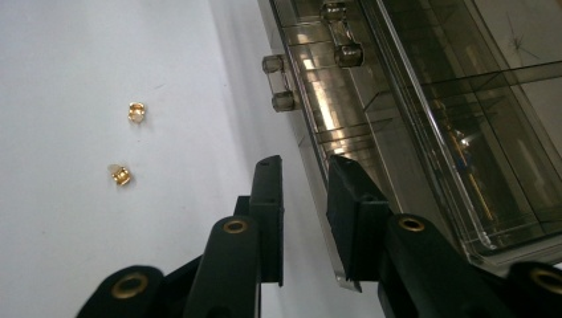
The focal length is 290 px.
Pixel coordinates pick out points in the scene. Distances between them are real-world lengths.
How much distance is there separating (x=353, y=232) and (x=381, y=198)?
0.46 inches

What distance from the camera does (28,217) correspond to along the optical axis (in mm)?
178

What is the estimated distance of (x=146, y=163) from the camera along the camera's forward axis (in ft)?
0.644

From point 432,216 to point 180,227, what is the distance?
0.148m

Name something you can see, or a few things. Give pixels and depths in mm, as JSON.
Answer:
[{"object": "smoked box", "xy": [410, 100], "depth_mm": 111}]

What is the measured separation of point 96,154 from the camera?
0.638 ft

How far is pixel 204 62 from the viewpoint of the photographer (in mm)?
226

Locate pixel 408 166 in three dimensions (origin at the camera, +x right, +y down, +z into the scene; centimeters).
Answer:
(5.2, 0.3, 11.7)

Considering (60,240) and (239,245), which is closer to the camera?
(239,245)

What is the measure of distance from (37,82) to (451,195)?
0.266 meters

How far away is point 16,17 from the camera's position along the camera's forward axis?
8.68 inches

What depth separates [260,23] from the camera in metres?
0.244

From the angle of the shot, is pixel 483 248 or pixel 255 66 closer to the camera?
pixel 483 248

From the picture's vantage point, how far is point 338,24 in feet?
0.462

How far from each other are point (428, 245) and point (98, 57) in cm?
24.9

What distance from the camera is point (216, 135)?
208mm

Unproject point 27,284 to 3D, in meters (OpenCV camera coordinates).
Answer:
(-0.148, 0.073, 0.167)

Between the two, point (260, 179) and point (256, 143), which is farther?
point (256, 143)
